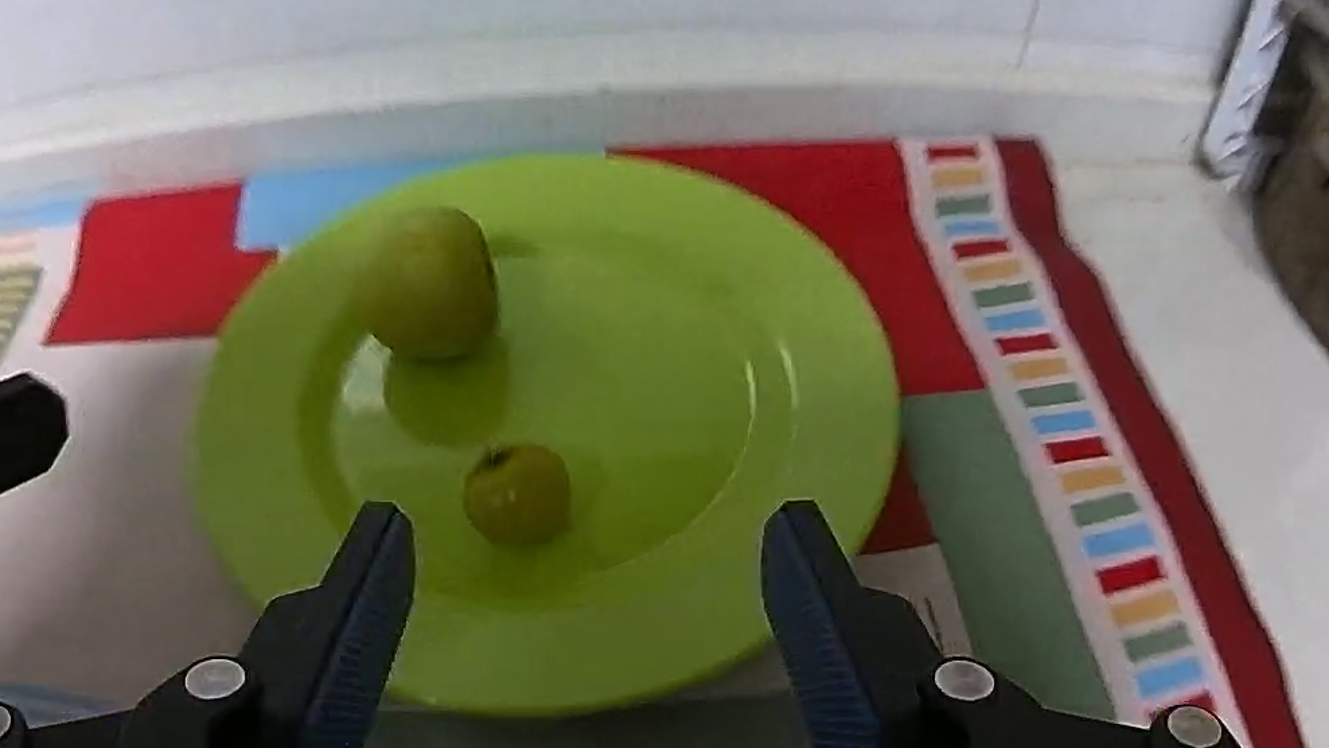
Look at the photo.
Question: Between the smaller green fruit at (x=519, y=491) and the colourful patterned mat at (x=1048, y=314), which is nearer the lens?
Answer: The smaller green fruit.

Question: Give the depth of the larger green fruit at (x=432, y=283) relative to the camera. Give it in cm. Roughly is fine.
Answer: 25 cm.

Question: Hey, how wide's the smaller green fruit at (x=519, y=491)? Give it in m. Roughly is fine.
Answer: 0.03 m.

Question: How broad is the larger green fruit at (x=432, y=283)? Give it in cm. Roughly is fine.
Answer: 5 cm.

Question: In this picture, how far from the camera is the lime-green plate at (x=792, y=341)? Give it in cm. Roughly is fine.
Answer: 26 cm.

